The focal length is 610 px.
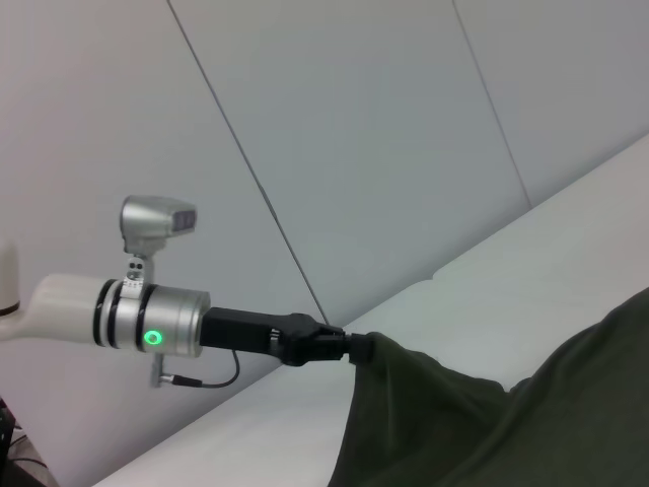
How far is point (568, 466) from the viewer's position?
1.354 ft

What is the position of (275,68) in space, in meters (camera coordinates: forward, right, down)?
(0.817, -0.073, -0.235)

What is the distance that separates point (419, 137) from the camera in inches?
35.49

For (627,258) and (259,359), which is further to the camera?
(259,359)

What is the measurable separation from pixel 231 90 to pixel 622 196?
0.539 meters

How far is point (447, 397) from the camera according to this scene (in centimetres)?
50.1

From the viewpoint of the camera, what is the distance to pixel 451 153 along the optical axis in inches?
36.35

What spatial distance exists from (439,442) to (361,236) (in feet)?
1.429

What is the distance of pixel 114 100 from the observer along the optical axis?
75.0 cm

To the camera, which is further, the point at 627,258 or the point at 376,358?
the point at 627,258

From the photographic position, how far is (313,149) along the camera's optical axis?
0.848m

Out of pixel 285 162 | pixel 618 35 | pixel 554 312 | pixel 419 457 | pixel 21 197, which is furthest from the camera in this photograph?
pixel 618 35

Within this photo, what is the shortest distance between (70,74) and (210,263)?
28.1 centimetres

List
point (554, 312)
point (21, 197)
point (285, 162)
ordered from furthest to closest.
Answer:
1. point (285, 162)
2. point (21, 197)
3. point (554, 312)

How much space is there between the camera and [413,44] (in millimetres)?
881

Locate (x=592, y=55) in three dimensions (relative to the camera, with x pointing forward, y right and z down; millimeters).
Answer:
(985, 416, -302)

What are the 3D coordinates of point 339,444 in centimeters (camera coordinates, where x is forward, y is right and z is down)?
(58.4, 0.8, 18.9)

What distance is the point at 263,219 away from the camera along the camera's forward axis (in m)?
0.834

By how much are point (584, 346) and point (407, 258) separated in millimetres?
408

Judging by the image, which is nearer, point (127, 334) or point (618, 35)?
point (127, 334)

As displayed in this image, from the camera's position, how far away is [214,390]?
0.827 m

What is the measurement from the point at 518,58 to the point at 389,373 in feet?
2.079

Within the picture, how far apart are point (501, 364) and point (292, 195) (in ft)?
1.259
